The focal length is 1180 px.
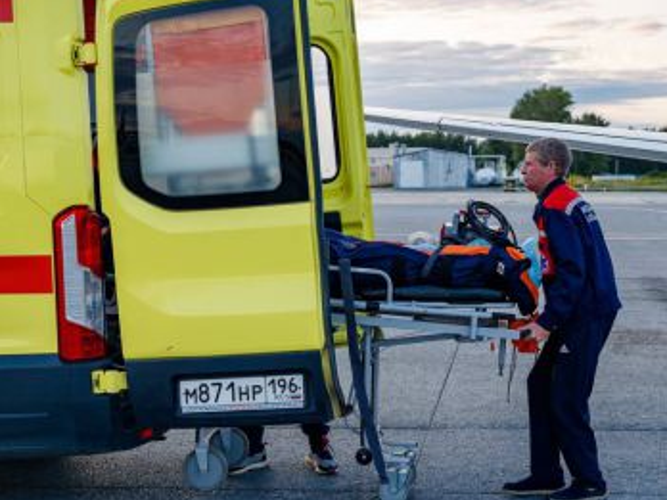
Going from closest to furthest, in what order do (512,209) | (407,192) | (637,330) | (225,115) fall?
(225,115) < (637,330) < (512,209) < (407,192)

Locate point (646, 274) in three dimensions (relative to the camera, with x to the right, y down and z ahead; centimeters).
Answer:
(474, 38, 1757)

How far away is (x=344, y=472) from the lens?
6702 millimetres

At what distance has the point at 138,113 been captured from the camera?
5429 millimetres

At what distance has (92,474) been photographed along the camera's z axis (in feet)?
22.1

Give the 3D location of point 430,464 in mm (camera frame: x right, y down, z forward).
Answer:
(558, 1234, 6791)

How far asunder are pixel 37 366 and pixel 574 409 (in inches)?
104

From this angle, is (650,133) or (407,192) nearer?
(650,133)

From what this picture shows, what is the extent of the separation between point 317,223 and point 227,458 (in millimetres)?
1864

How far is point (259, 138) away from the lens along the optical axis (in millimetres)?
5302

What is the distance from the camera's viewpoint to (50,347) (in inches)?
218

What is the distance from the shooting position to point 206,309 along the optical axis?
537 cm

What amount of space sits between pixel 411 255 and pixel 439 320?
1.20ft

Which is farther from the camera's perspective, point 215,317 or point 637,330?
point 637,330

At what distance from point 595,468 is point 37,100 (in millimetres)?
3273

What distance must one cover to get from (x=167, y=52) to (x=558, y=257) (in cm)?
213

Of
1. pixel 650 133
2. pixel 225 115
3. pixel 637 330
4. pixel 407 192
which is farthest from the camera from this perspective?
pixel 407 192

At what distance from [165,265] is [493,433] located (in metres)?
2.98

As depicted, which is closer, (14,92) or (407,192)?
(14,92)

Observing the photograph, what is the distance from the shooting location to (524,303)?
576cm

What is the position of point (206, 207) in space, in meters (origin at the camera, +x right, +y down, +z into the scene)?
(-0.57, -0.19, 5.34)

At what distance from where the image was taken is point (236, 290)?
533cm

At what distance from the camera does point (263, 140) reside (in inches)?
209
